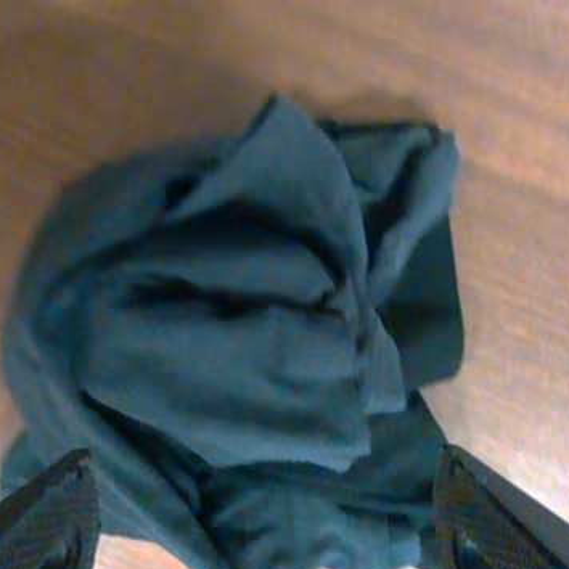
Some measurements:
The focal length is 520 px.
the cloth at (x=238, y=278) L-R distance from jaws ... Left by 0.6in.
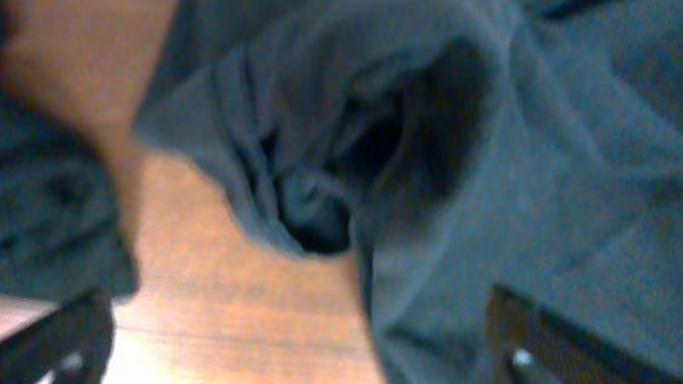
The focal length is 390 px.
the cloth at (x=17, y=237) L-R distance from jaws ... Left by 5.5in.
